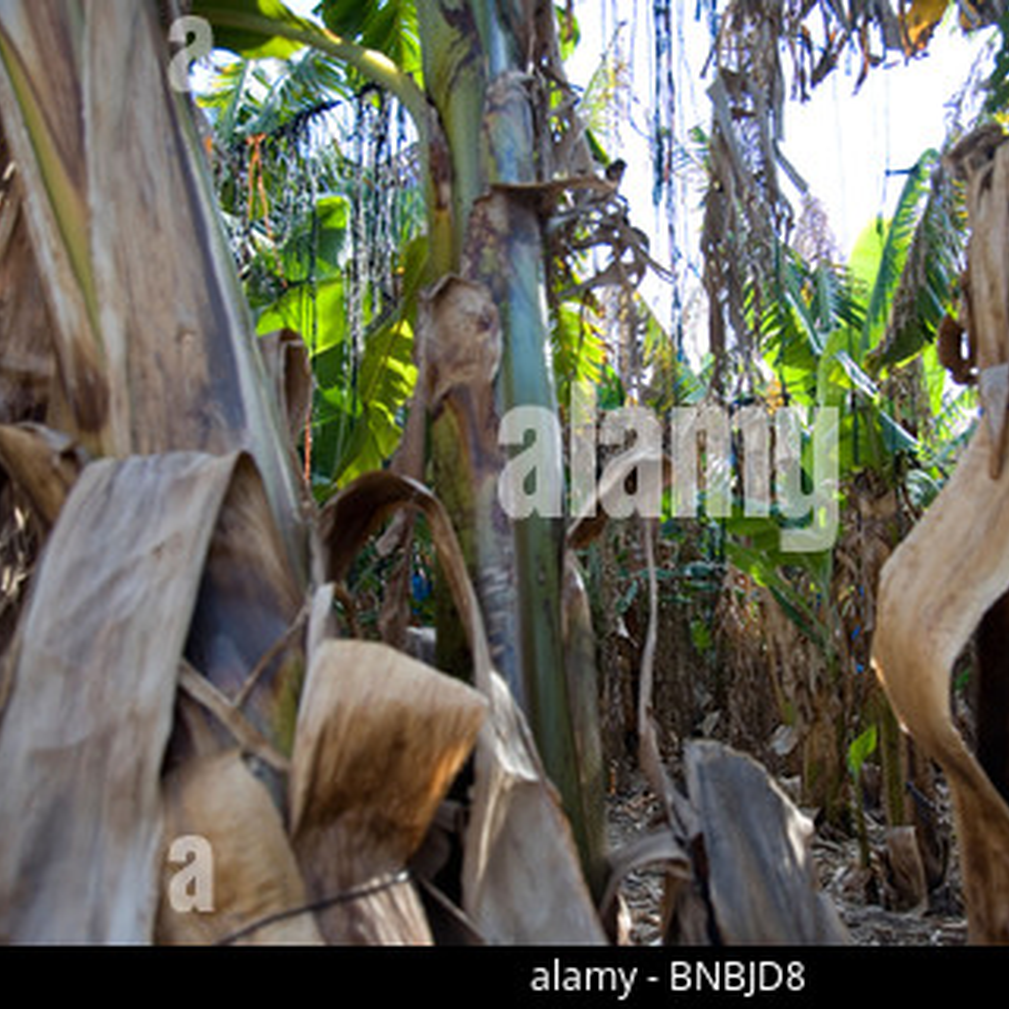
**Looking at this photo, would you say the brown dried leaf at pixel (373, 780) is nearer to the camera than the curled dry leaf at pixel (994, 521)?**
yep

**Estimate the distance between the camera and the dried banana leaf at pixel (506, 752). Use m. A rough figure will do.**
around 1.6 m

**The surface at (14, 720) is it farther from camera than the surface at (225, 351)?**
nope

**What's the length of the vector from the dried banana leaf at pixel (506, 752) to the curled dry leaf at pixel (994, 521) (m)? A rough figure will do.**
around 0.6 m

**How much distance lies between the brown dried leaf at pixel (373, 780) and the surface at (14, 720), point to point (m)? A rough figure will do.**
around 0.3 m

